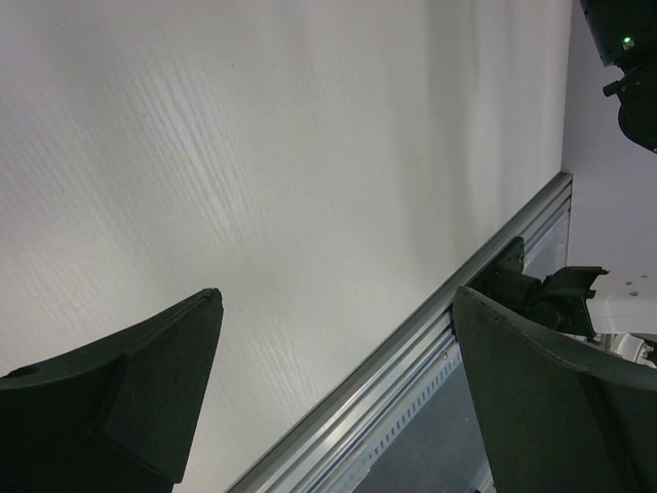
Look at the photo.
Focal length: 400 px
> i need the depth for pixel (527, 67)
52.8 centimeters.
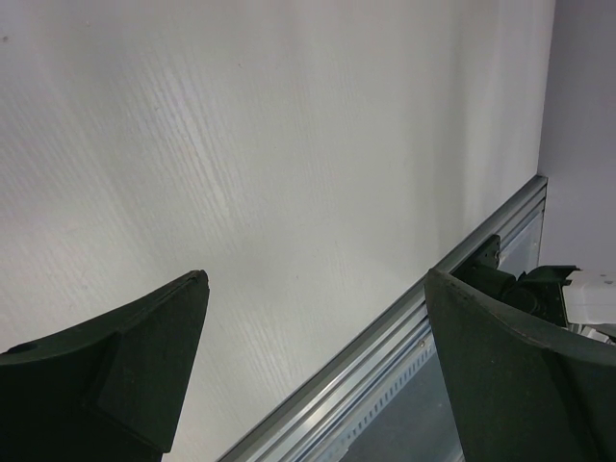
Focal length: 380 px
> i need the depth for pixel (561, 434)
6.7 centimeters.
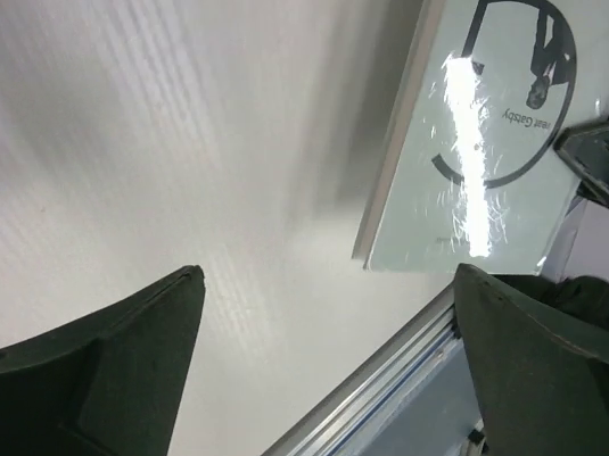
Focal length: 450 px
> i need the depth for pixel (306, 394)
37.7 centimeters.
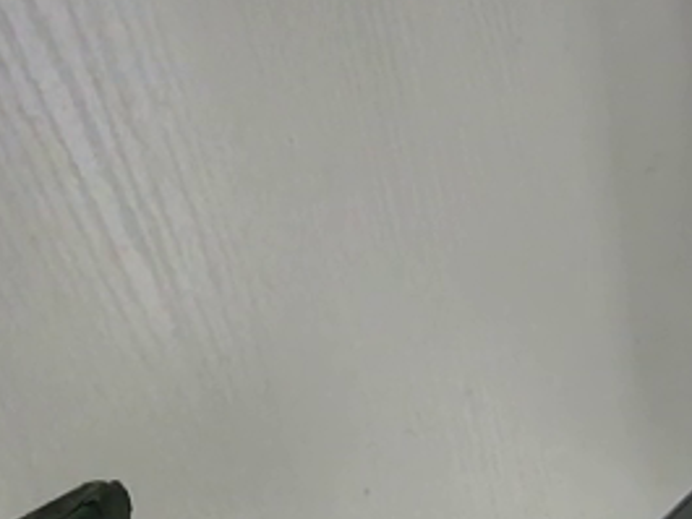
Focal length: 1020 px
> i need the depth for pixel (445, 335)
35.2 centimeters.
